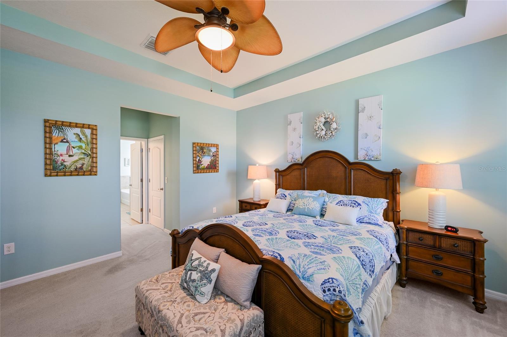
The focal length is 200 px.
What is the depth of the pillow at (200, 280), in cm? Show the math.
Edge pixels: (209, 260), (197, 300)
True span ≈ 34.3 cm
Span in pixels = √((209 − 197)² + (300 − 260)²) = 42 px
Depth = focal length × true span / span in pixels = 200 × 34.3 / 42 = 163.3 cm
